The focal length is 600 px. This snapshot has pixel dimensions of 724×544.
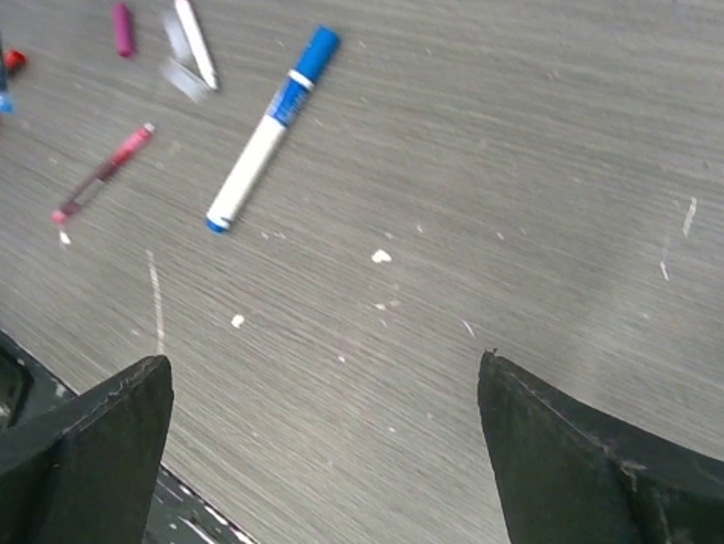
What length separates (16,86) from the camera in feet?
1.705

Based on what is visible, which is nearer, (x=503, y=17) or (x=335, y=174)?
(x=503, y=17)

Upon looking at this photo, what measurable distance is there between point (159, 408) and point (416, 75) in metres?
0.269

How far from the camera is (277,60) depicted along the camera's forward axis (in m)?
0.394

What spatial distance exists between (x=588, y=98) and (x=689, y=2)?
5.9cm

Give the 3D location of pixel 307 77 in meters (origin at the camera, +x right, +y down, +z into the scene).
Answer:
(-0.033, -0.118, 0.368)

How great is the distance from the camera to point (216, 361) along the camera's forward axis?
38.8 cm

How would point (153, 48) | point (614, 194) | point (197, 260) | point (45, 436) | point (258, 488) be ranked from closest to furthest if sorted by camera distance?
point (45, 436) → point (614, 194) → point (258, 488) → point (197, 260) → point (153, 48)

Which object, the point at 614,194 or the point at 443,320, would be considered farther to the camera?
the point at 443,320

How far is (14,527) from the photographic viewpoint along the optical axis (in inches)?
2.90

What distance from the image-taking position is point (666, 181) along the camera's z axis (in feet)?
0.938

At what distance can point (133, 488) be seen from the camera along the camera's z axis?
0.118 metres

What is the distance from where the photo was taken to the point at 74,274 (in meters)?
0.459

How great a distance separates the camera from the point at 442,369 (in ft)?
1.055

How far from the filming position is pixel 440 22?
346 millimetres

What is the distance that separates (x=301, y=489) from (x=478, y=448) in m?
0.111

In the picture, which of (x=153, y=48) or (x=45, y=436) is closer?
(x=45, y=436)

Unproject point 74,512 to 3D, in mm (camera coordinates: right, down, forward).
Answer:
(-46, 38, 91)

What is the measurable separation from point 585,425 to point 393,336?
241 mm

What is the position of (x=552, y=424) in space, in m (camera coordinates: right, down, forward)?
(0.031, 0.025, 0.100)

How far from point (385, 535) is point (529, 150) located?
21.9 cm

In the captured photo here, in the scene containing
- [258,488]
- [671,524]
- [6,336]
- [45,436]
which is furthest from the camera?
[6,336]

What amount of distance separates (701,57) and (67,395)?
1.502 ft
